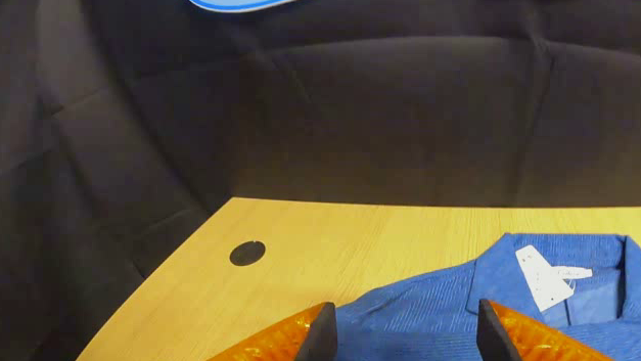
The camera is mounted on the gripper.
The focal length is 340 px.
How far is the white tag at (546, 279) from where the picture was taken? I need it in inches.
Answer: 10.4 in.
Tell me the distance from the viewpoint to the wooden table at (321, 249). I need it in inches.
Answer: 16.6 in.
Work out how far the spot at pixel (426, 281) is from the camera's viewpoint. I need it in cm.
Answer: 31.6 cm.
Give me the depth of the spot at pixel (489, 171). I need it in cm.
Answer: 38.1 cm.
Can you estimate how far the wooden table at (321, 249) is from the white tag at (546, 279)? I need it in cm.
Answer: 27.7 cm.
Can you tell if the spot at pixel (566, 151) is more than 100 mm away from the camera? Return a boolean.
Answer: True
